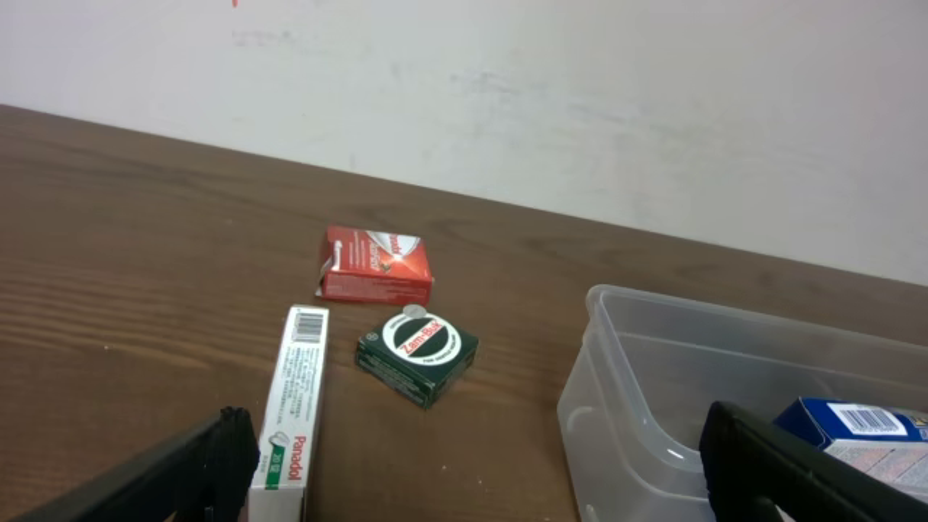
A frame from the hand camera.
[request] How much more must the gripper move forward for its fingers to be level with the red box at column 374, row 263 in centimetres? Just the number.
[reply] 27.5
[request] how far the dark green box at column 416, row 353 from gripper fingers
In centimetres, please. Just the number.
[reply] 22.8
[request] gap between jaw tips and the white Panadol box at column 292, row 413 in centimetres? Just the number.
[reply] 16.0
